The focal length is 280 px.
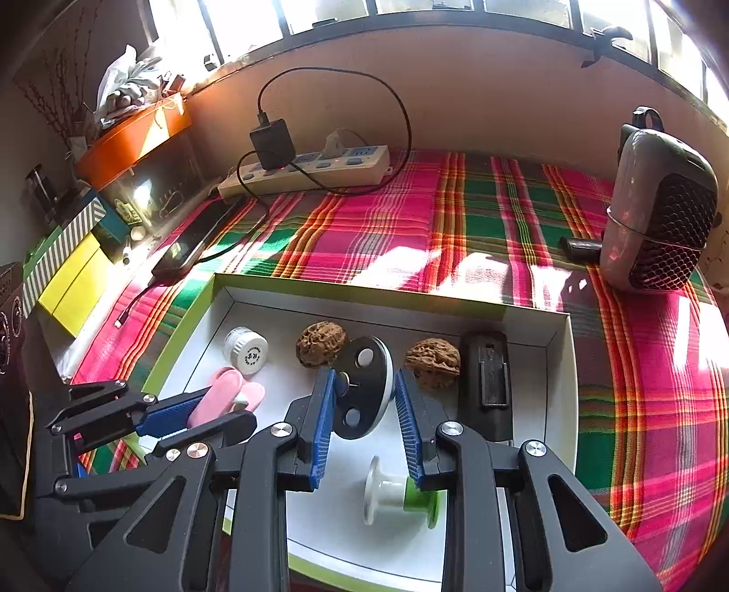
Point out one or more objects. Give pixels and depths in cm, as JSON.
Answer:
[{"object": "woven plaid cloth", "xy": [455, 227], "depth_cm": 23.5}, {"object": "black disc", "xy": [364, 391], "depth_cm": 11.0}]

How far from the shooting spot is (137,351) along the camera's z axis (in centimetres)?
21.3

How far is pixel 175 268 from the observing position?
0.260 m

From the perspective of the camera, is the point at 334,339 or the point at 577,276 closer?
the point at 334,339

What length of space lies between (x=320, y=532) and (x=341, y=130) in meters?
0.419

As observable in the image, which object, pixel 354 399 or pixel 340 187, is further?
pixel 340 187

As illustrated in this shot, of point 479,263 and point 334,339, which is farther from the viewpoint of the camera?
point 479,263

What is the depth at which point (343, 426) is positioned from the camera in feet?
0.367

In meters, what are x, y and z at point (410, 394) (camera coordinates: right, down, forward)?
(0.017, 0.032, 0.096)

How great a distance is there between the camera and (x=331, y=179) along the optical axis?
1.021 ft

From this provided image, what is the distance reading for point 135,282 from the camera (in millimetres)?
295

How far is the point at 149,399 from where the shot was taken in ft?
0.355

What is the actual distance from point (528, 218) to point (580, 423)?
194mm

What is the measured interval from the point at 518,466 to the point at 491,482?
0.015 meters

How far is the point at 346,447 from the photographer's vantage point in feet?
0.445

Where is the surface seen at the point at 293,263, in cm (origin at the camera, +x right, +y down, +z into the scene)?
(-6.0, -3.7, 23.8)

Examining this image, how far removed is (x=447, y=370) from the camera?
130 mm

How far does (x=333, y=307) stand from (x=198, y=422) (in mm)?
107
